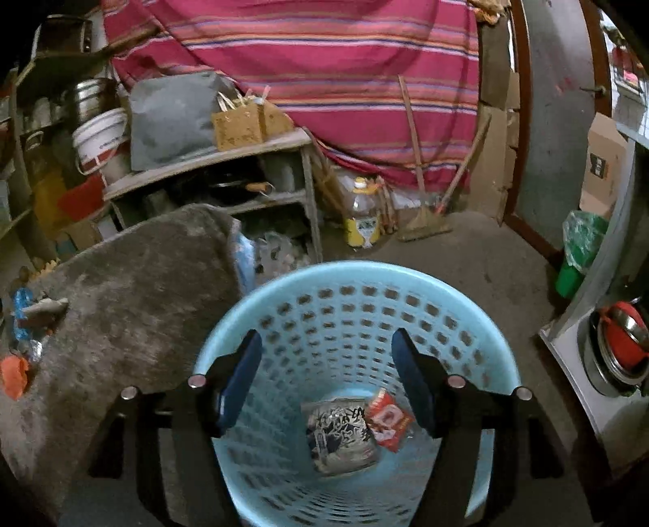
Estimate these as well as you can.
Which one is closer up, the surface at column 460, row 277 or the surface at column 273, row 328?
the surface at column 273, row 328
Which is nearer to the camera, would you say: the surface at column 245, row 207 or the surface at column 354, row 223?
the surface at column 245, row 207
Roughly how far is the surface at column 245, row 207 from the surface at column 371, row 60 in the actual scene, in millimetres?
877 mm
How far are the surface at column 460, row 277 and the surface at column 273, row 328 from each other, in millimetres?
956 mm
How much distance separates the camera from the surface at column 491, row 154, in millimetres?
1142 mm
